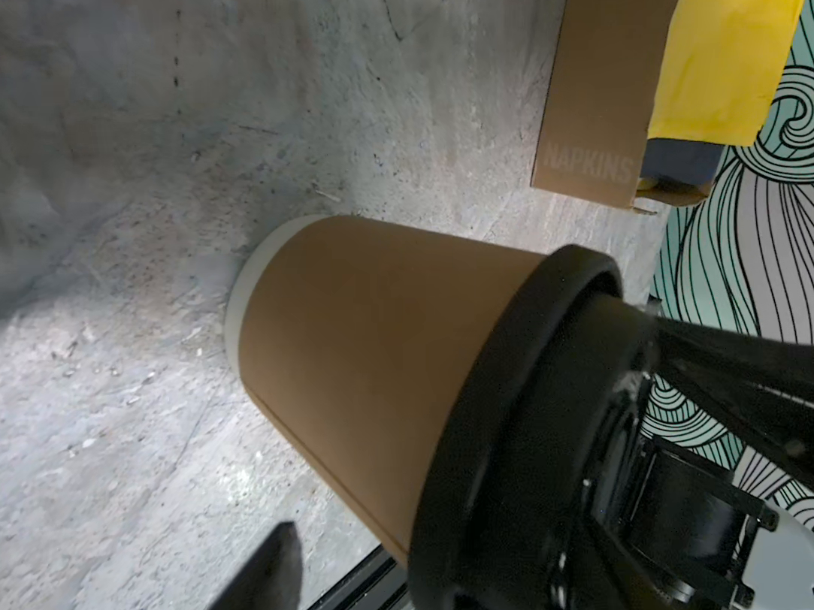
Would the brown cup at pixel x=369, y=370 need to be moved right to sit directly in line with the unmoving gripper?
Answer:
yes
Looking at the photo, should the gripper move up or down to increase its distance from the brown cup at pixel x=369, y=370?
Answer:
down
